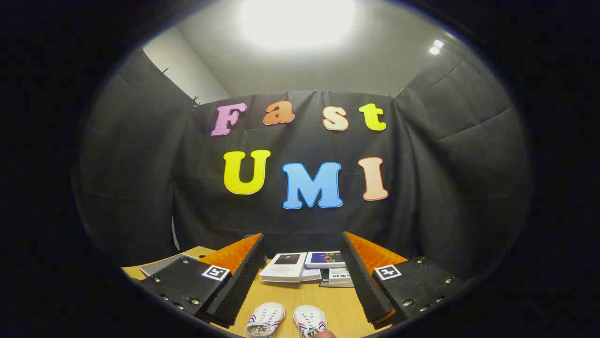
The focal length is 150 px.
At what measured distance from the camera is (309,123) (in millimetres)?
1019

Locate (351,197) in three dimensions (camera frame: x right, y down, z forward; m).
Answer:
(0.279, 0.152, 0.873)

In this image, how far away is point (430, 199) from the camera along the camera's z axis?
2.020ft

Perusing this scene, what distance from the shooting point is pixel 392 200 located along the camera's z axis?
83.3cm

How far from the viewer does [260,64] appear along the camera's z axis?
1763 mm

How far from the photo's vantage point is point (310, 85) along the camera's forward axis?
220.1cm

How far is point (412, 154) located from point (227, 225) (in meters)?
1.295

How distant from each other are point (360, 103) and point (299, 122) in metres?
0.538

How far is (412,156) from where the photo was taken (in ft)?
2.607

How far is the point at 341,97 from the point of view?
3.530ft

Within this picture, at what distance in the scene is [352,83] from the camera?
2.028 meters

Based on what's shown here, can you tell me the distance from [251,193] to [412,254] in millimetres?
1085

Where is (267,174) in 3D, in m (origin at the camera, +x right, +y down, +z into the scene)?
(-0.231, -0.001, 0.936)

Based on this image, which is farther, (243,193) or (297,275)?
(243,193)

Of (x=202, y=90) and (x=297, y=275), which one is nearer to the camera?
(x=297, y=275)

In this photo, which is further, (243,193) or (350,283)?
(243,193)

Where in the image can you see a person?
(323,334)

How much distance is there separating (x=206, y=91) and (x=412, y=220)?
9.950 ft
